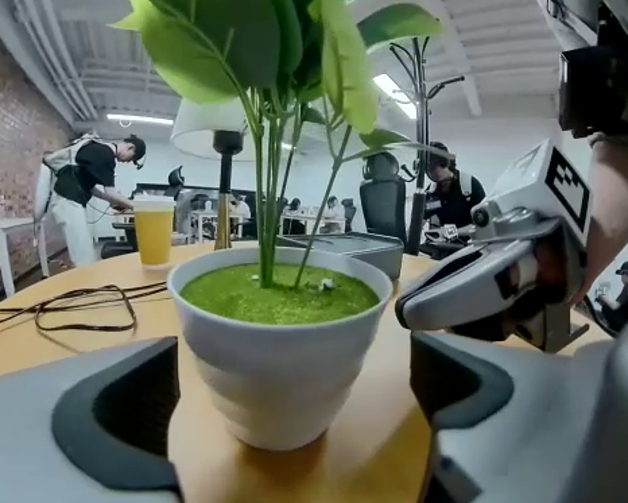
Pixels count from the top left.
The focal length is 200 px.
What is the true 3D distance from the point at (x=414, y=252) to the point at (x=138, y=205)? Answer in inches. 36.4 in
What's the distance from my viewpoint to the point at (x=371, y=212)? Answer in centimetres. 140.1 cm
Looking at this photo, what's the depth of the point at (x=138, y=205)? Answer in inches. 12.0 in
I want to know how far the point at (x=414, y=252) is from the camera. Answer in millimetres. 831 mm
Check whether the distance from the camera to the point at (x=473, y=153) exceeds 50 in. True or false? true
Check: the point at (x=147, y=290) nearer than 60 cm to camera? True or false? true
